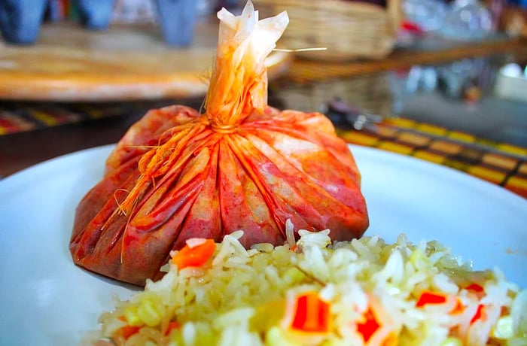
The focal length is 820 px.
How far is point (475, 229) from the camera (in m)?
0.31
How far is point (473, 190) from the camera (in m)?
0.33
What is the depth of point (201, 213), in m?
0.28
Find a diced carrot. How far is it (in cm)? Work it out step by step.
Location: (194, 254)
Endpoints: (174, 263), (215, 245)
Span in pixels = √((215 - 174)² + (263 - 245)²) = 45 px
True span ≈ 1.4 cm
Depth = focal length × true span / span in pixels = 820 × 1.4 / 45 = 25.5 cm
